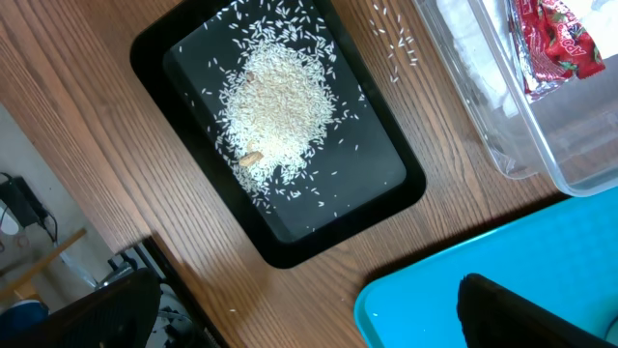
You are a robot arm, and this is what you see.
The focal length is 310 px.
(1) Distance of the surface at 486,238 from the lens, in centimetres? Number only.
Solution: 35.1
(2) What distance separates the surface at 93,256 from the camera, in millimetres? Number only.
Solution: 1373
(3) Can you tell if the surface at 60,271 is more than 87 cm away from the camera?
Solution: yep
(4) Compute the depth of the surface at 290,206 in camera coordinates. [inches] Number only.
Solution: 14.1
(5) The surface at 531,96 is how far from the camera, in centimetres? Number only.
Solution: 28.8
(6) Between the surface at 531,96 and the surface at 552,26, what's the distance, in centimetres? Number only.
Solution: 5.8
